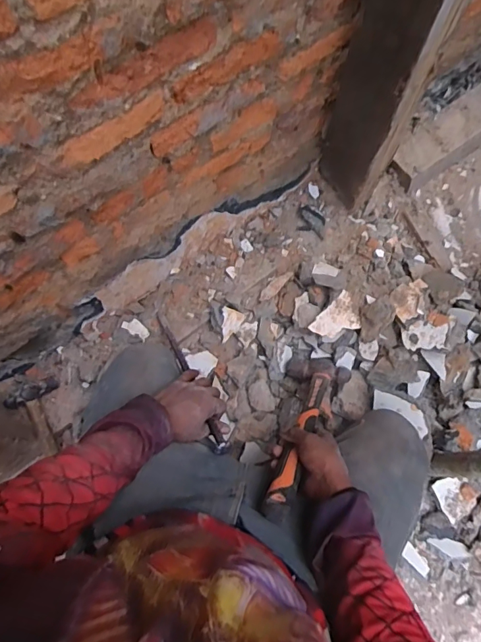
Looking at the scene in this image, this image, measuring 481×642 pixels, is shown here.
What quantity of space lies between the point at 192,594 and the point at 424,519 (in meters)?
0.629

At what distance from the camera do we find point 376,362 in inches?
32.49

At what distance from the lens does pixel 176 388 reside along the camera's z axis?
658 millimetres

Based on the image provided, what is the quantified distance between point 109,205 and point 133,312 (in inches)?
10.36

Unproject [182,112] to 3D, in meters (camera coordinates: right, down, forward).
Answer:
(-0.079, -0.287, 0.603)

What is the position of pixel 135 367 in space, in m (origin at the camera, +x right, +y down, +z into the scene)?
(-0.169, 0.075, 0.704)

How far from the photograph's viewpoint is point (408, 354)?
2.686ft

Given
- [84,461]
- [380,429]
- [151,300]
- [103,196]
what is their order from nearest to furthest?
[84,461] < [103,196] < [380,429] < [151,300]

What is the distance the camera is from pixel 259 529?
542 mm

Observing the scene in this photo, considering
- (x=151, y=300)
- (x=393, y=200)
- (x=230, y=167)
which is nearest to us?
(x=230, y=167)

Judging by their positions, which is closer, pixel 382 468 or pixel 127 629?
pixel 127 629

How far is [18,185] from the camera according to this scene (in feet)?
1.709

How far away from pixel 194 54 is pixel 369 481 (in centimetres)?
60.2

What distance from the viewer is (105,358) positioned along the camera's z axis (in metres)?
0.830

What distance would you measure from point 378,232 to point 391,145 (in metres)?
0.198

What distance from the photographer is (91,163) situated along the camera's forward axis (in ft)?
1.845

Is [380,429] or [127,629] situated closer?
[127,629]

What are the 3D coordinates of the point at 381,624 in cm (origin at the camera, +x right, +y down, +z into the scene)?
(13.6, 29.2, 42.2)

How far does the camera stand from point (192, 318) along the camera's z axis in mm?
861

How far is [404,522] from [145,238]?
23.29 inches

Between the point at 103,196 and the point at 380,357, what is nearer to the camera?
the point at 103,196

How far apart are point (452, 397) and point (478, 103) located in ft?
2.207

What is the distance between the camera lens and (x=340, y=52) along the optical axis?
699 millimetres
